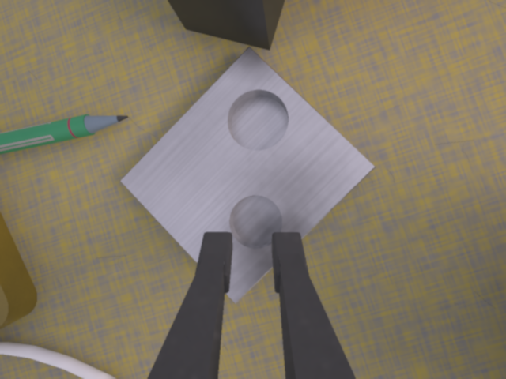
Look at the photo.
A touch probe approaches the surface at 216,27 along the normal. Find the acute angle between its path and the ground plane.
0 deg
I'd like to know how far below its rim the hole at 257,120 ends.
0.010 m
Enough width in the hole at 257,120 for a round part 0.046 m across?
No
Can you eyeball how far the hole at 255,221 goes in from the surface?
0.009 m
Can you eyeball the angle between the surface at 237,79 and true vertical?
90 deg
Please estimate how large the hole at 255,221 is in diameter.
0.023 m
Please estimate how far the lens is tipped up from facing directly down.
7 deg
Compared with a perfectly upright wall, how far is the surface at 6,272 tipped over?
0 deg
